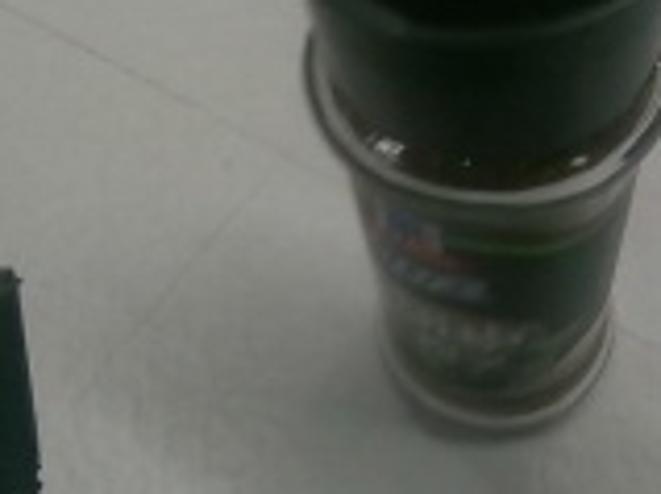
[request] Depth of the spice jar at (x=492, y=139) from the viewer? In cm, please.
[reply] ~8.7 centimetres
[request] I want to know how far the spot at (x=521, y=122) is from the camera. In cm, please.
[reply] ~8.4 centimetres
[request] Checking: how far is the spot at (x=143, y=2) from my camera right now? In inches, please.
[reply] ~8.9 inches
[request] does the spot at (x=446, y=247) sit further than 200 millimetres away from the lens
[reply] no
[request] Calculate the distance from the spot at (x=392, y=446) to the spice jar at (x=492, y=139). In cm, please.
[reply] ~8.6 centimetres
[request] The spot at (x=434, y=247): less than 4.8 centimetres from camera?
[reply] no
